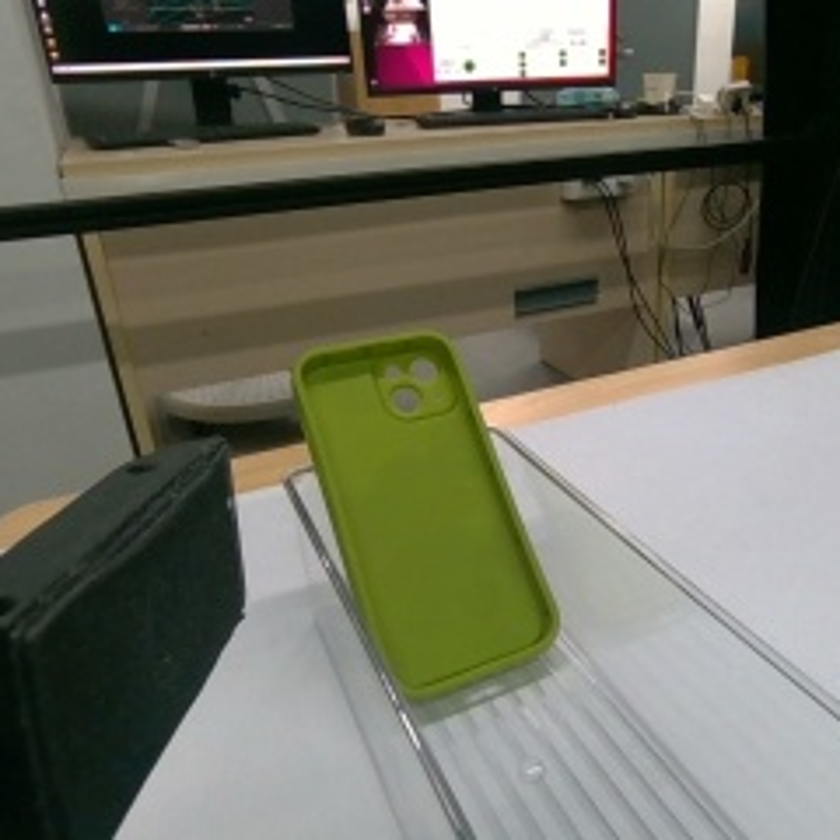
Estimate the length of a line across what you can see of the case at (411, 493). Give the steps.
Physical size ≈ 15.5 cm
Edges: (352, 343), (485, 682)
Size in pixels = √((485 − 352)² + (682 − 343)²) = 364 px
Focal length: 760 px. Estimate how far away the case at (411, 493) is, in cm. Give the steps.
Distance = focal length × physical size ÷ size in pixels = 760 × 15.5 ÷ 364 = 32.4 cm
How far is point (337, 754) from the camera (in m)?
0.275
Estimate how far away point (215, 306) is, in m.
1.415
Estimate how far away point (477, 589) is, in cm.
31.2
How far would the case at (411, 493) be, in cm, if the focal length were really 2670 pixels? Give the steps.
Distance = focal length × physical size ÷ size in pixels = 2670 × 15.5 ÷ 364 = 113.7 cm
